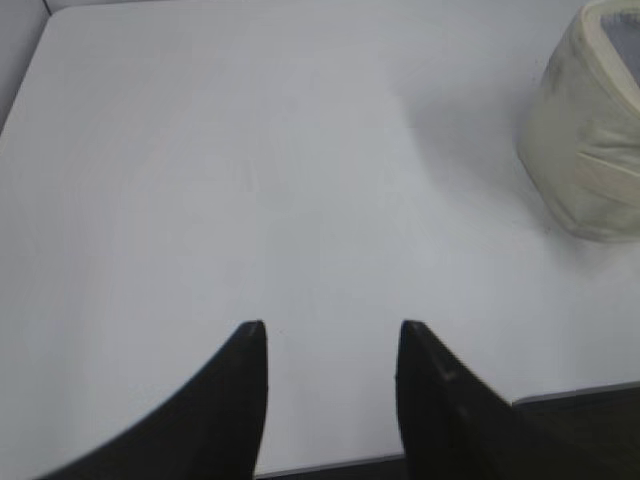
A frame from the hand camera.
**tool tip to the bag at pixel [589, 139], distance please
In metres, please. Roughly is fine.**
0.31m

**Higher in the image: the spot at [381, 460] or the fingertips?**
the fingertips

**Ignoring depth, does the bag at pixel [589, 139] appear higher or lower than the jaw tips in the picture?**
higher

